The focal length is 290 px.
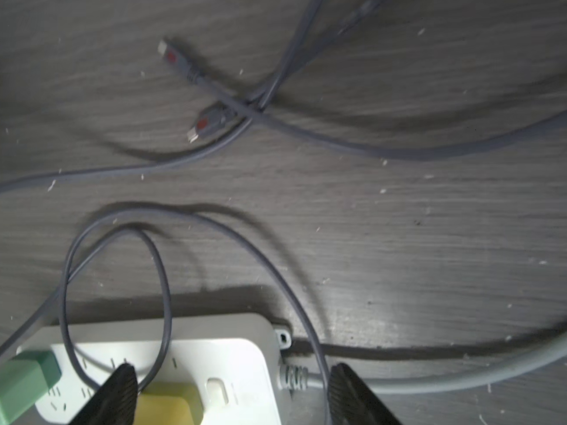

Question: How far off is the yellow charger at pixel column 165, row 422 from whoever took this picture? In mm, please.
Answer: about 163 mm

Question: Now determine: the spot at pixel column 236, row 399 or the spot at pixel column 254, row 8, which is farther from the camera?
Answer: the spot at pixel column 236, row 399

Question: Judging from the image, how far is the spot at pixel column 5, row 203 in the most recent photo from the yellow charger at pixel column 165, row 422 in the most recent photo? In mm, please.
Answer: about 217 mm

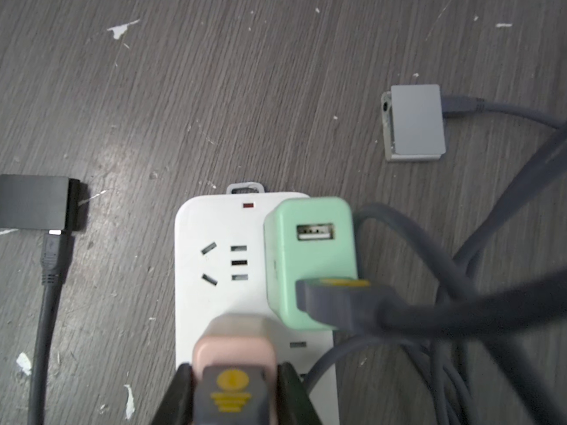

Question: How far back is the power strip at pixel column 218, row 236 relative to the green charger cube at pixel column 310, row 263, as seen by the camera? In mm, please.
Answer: about 35 mm

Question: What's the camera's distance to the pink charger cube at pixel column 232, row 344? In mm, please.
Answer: about 84 mm

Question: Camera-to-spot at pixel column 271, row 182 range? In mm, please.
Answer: about 170 mm

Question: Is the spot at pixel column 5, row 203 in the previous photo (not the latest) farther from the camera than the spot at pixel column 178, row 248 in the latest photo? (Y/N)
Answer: Y

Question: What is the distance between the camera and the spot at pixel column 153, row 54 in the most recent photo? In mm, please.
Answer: about 170 mm

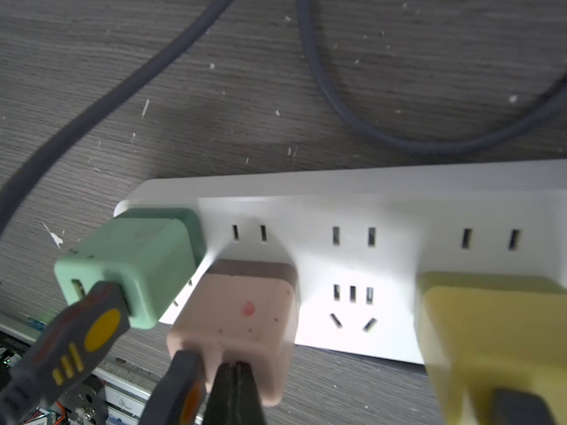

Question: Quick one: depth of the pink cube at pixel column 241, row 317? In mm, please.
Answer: about 105 mm

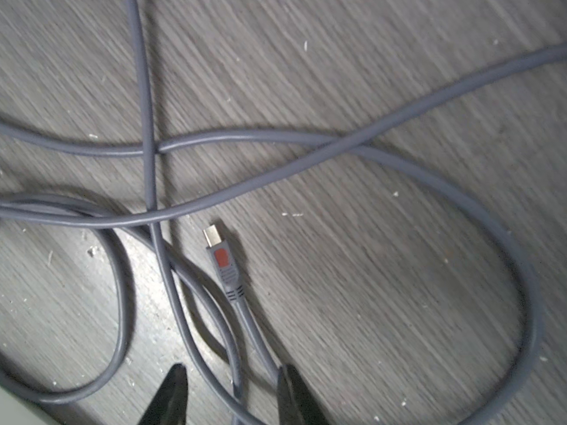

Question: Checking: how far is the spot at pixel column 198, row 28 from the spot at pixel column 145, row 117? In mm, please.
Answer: about 40 mm

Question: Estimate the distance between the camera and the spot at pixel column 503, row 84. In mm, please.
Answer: about 119 mm

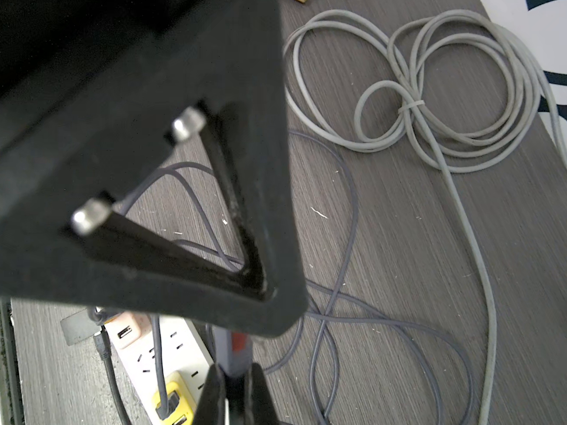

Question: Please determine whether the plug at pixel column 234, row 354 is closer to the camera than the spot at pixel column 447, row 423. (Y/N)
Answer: Y

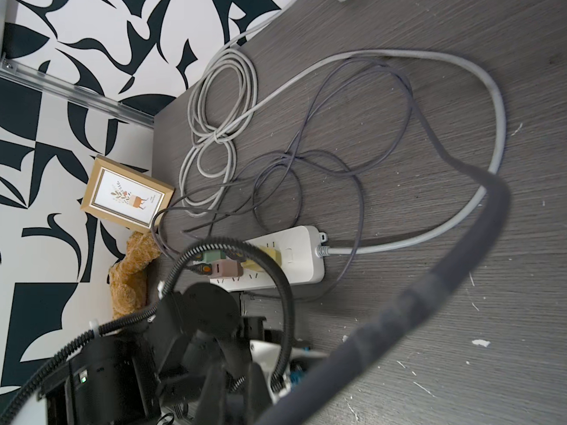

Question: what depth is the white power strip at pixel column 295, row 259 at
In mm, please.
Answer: about 415 mm

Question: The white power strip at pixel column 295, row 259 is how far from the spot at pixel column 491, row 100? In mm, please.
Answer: about 265 mm

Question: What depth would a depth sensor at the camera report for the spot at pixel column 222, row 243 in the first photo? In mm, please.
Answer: about 190 mm

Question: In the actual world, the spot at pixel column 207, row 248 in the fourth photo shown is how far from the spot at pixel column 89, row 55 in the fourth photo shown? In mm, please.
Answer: about 96 mm

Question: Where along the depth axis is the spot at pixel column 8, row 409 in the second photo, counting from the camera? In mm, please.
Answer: about 134 mm

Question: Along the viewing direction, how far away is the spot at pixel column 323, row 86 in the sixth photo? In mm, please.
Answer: about 440 mm

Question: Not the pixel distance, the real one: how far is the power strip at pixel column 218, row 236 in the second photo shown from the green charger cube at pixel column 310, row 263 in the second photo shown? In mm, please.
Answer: about 52 mm

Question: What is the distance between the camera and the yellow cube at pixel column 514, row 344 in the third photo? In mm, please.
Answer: about 91 mm

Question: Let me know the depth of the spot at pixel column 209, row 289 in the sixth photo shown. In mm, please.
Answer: about 275 mm

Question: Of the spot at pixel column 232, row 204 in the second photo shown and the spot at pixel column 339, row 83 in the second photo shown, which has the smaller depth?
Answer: the spot at pixel column 232, row 204 in the second photo shown

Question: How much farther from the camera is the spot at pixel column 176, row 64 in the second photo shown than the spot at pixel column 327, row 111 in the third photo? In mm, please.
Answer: 46 mm

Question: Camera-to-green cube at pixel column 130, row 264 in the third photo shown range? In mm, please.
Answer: about 98 mm

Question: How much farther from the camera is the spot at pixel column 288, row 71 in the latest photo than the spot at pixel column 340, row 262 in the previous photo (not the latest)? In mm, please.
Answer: 151 mm

